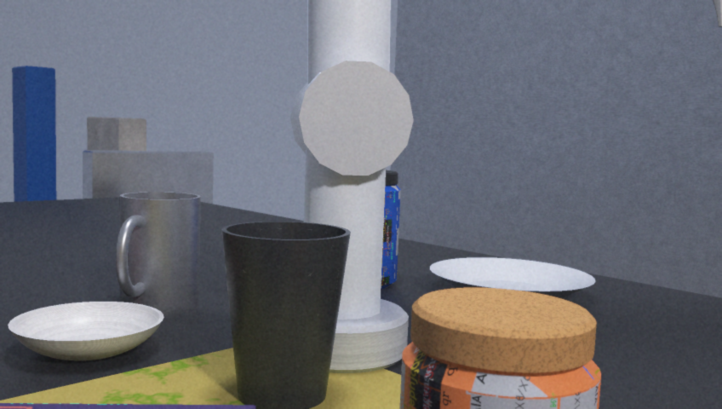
Prompt: Depth of the jar at column 499, row 352 from the viewer? A rough figure will do.
Response: 22 centimeters

Prompt: Depth of the point at column 251, row 230 from the viewer? A rough figure will do.
Response: 48 centimeters

Prompt: Depth of the cup at column 283, row 308 from the viewer? A rough figure will do.
Response: 42 centimeters

Prompt: Depth of the point at column 348, row 305 from the viewer? A rough figure will do.
Response: 53 centimeters

Prompt: Depth of the plate at column 512, row 275 from the viewer? A rough figure will do.
Response: 85 centimeters

